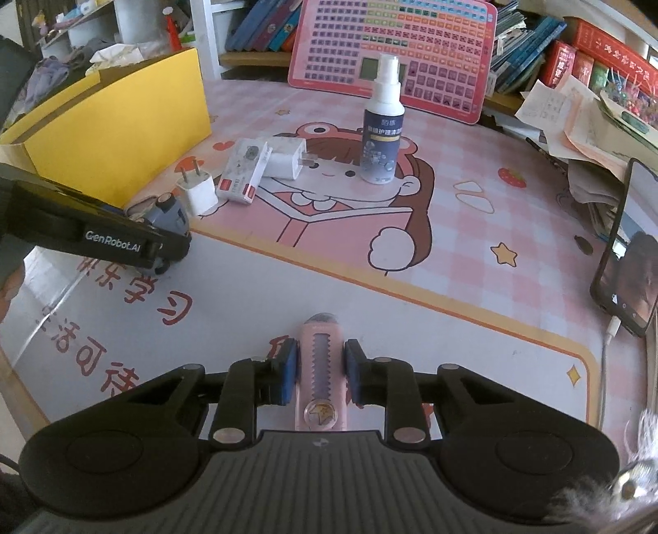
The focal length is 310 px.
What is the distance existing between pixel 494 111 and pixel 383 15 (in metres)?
0.230

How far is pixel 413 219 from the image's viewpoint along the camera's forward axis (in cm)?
23.9

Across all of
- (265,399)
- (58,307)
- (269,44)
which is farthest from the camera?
(269,44)

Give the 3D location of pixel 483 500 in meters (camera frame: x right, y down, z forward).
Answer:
(0.027, 0.038, 0.035)

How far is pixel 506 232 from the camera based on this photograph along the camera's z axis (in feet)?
0.762

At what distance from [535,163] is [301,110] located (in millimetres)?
328

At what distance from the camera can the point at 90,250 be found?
106mm

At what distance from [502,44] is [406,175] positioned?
1.146 ft

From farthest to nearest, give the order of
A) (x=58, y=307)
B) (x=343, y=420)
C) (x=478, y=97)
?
(x=478, y=97) > (x=58, y=307) > (x=343, y=420)

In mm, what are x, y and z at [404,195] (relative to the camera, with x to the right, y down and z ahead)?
(76, -70, 259)

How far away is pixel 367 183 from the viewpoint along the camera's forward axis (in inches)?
10.58

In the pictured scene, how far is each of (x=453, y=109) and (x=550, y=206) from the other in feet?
0.680

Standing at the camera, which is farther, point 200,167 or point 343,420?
point 200,167

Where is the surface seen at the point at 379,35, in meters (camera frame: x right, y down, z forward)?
(0.094, -0.365, 0.358)

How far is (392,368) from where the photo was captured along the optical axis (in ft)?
0.296

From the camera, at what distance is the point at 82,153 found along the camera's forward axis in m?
0.191

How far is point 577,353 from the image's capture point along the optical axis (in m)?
0.157

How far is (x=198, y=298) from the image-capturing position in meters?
0.193

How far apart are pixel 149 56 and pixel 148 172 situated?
0.482 m

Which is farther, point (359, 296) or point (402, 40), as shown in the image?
point (402, 40)

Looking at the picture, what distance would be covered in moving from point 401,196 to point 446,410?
0.708 ft

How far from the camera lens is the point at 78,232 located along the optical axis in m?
0.098

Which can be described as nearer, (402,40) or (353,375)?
(353,375)
